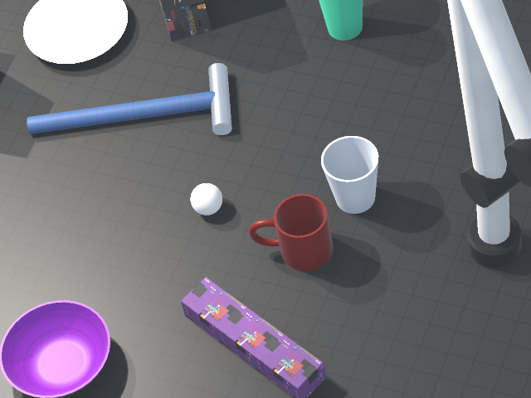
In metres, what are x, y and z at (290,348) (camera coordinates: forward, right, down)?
(2.075, 0.031, 0.184)

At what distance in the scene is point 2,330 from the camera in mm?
2193

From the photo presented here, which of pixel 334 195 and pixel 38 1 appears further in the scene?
pixel 38 1

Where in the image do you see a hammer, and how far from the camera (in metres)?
[148,109], 2.354 metres

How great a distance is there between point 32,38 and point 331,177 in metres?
0.57

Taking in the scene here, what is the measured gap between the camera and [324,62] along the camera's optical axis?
2391 mm

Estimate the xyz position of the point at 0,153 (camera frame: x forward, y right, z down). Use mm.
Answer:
(2371, -373, -64)

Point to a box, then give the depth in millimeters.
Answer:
[254, 339], 2090 millimeters

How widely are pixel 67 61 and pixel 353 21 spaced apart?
1.363 ft

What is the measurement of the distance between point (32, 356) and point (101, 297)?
0.396ft

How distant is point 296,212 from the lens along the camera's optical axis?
219.1cm

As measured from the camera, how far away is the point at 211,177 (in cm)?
229.6

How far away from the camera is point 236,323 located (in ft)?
6.91

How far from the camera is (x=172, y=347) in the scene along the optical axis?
214.3 cm

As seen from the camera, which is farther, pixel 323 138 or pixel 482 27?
pixel 323 138

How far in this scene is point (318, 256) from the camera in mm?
2167

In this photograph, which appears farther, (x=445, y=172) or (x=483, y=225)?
(x=445, y=172)

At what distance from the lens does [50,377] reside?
7.008 ft

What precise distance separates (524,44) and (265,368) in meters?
0.63
